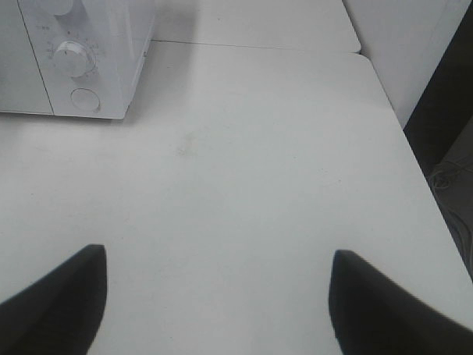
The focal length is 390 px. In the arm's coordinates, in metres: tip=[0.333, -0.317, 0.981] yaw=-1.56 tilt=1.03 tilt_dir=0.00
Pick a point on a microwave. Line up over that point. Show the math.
Microwave: at (115, 47)
Going straight down, the gripper lands: below the picture
Error right in the picture ≈ -0.114 m
Error up in the picture ≈ 0.347 m
Picture right, in the arm's axes = (cos(yaw), sin(yaw)) = (cos(-1.56), sin(-1.56)) = (0.011, -1.000)
Picture up, in the arm's axes = (-sin(yaw), cos(yaw)) = (1.000, 0.011)
Move = error right × picture right + error up × picture up = -0.114 × (0.011, -1.000) + 0.347 × (1.000, 0.011) = (0.346, 0.118) m
Target = tip + move = (0.333, -0.317) + (0.346, 0.118) = (0.679, -0.199) m
Distance to move = √(0.346² + 0.118²) = 0.366 m
Lined up before moving (within 0.02 m)? 0.366 ≥ 0.02, so no
